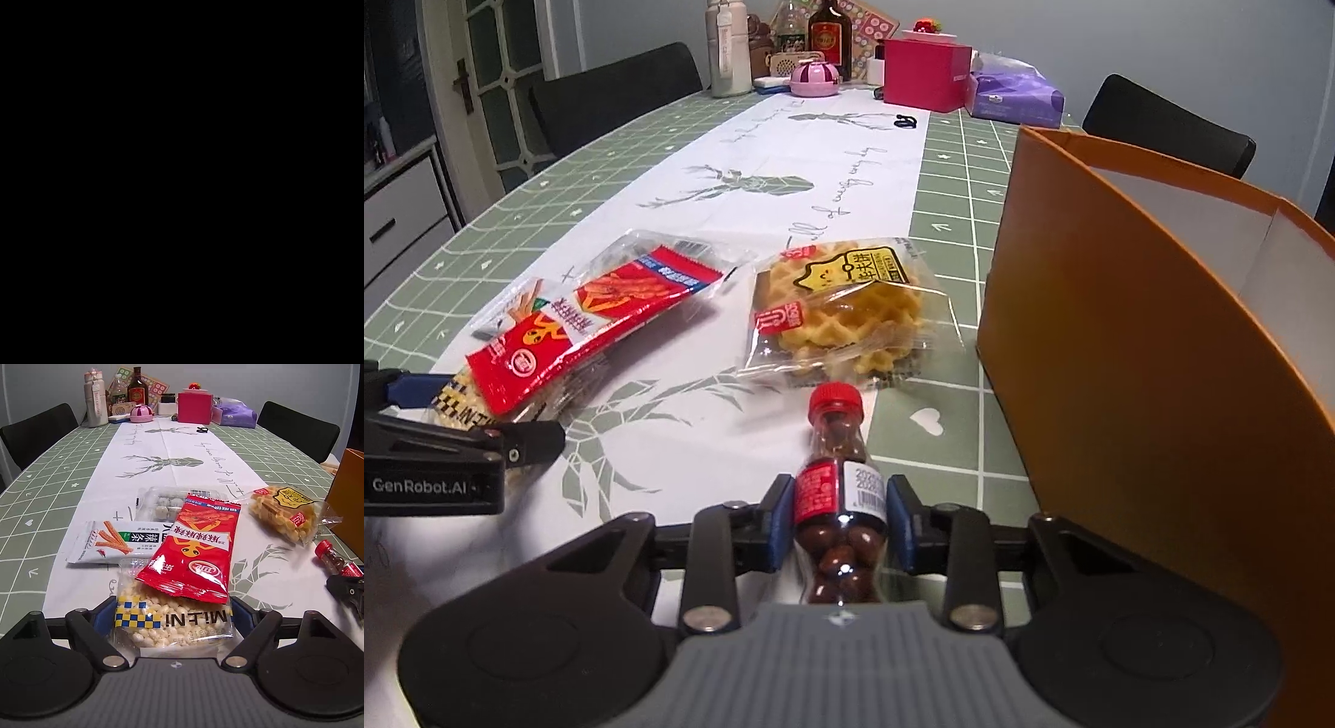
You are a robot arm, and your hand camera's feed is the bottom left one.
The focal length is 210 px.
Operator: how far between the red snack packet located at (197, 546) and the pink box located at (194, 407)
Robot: It's about 67.3 centimetres.
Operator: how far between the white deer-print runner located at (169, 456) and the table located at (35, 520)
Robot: It's about 27.4 centimetres.
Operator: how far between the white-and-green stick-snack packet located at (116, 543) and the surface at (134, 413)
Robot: It's about 67.7 centimetres.
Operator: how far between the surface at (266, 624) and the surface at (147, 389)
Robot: It's about 104.1 centimetres.
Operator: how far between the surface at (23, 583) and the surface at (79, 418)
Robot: It's about 98.4 centimetres.
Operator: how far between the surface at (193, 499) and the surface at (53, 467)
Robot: It's about 36.1 centimetres.
